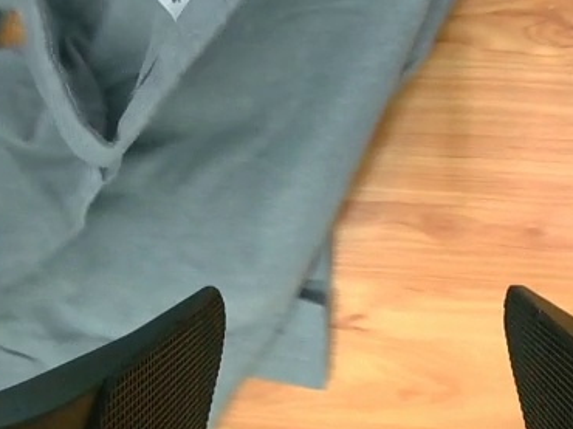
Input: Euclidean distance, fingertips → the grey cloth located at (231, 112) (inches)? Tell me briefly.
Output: Estimated at 6.3 inches.
